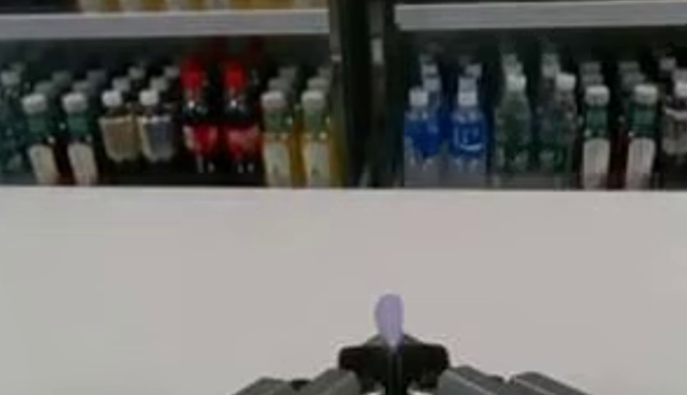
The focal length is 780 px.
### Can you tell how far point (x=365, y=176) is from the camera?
52.1 in

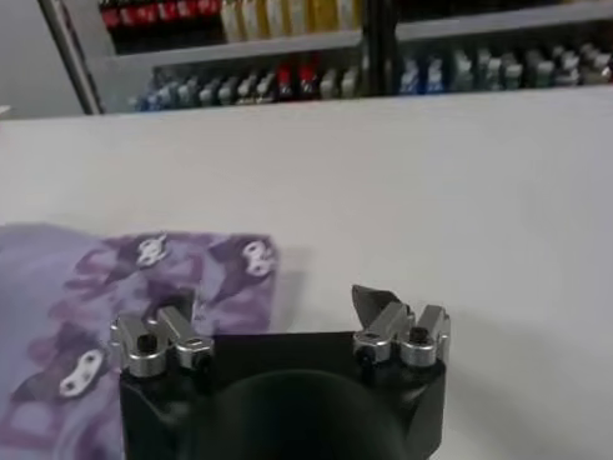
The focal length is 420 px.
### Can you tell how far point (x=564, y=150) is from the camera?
15.7 in

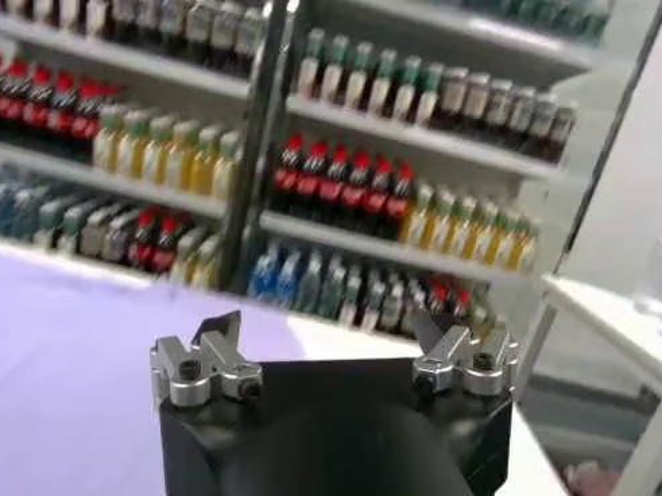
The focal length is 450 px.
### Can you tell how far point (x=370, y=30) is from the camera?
56.3 in

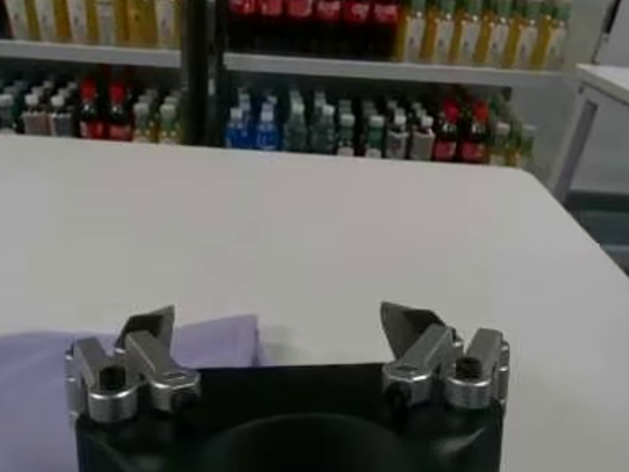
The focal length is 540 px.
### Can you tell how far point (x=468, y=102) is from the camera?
61.9 in

